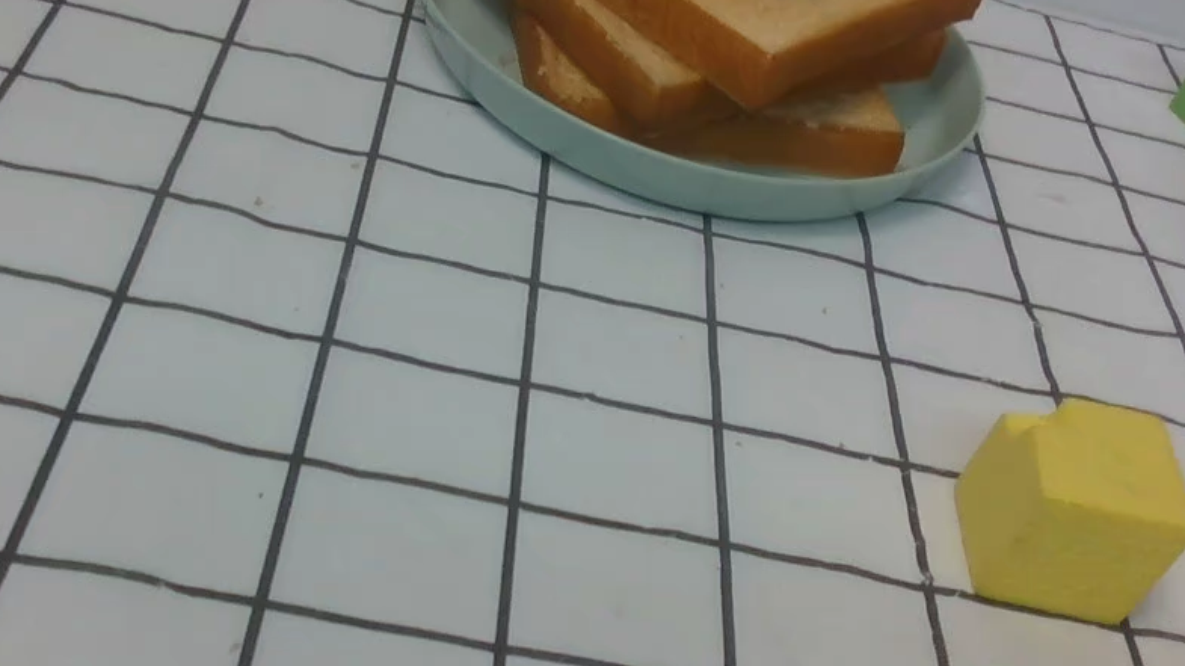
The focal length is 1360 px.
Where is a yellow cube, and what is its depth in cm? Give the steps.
Location: (1074, 512)
Edges: (1053, 613), (1100, 402)
Size in pixels = √((1100 - 1053)² + (613 - 402)²) = 216 px
Physical size ≈ 4.9 cm
Distance = focal length × physical size / size in pixels = 1360 × 4.9 / 216 = 30.9 cm
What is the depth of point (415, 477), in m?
0.294
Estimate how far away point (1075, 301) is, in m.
0.401
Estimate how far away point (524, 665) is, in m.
0.268
